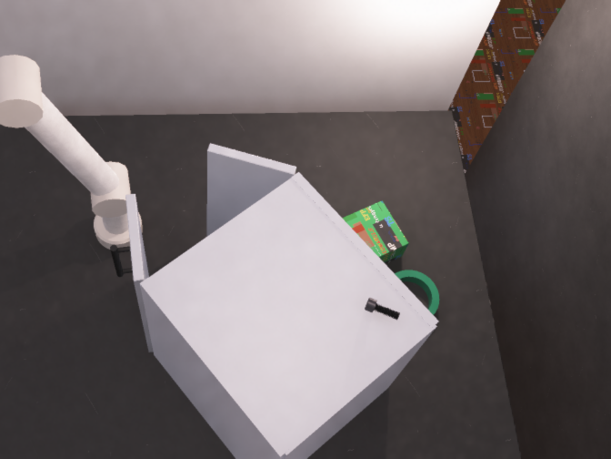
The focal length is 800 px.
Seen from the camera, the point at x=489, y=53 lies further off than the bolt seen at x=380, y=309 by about 173 centimeters.
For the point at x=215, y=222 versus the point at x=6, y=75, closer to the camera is the point at x=6, y=75.
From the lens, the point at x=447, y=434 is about 137 centimeters away.
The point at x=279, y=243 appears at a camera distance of 112 centimeters.
